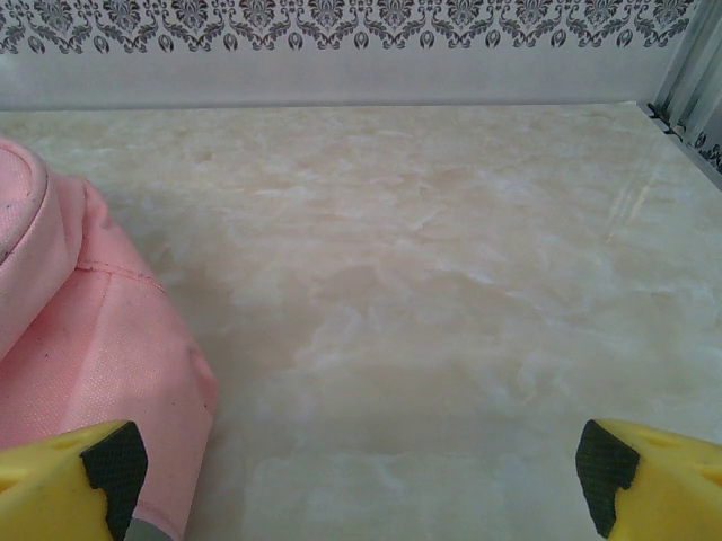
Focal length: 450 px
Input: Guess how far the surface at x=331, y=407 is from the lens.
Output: 0.195 m
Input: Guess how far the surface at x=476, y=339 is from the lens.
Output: 0.219 m
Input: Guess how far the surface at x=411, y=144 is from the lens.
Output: 0.352 m
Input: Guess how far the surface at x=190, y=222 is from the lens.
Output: 0.286 m
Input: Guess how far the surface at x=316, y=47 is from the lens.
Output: 0.406 m
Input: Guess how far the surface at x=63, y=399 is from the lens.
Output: 0.129 m
